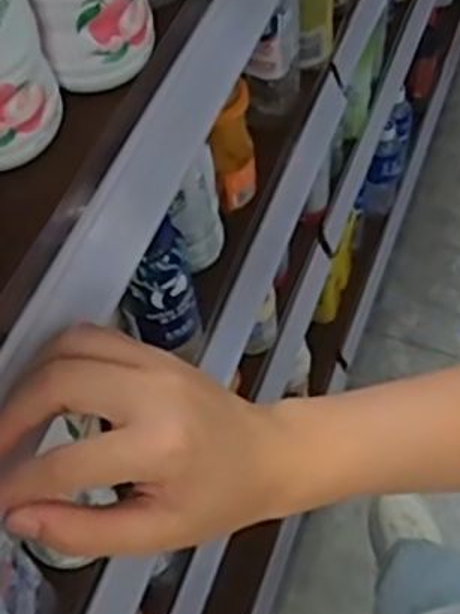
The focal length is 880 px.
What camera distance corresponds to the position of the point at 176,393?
348mm

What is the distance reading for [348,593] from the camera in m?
1.394

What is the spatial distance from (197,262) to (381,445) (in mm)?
353

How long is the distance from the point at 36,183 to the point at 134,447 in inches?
6.20

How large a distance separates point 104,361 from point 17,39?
0.143 m

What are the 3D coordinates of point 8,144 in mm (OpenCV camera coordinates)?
(-101, -75, 396)

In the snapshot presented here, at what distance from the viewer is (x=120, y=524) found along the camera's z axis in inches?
13.64

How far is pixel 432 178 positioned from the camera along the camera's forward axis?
5.997ft

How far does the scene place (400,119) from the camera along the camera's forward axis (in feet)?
4.783

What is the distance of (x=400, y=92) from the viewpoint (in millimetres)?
1432

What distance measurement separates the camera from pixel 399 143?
1456mm

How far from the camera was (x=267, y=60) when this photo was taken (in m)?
0.751

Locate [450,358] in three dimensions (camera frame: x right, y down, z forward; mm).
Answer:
(403, 91, 1610)

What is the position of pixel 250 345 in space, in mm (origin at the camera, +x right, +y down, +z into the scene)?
(25, 42, 1035)

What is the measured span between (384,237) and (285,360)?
1.565 feet

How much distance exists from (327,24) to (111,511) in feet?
2.019

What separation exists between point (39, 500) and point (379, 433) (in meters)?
0.150

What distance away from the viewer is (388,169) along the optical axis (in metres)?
1.463
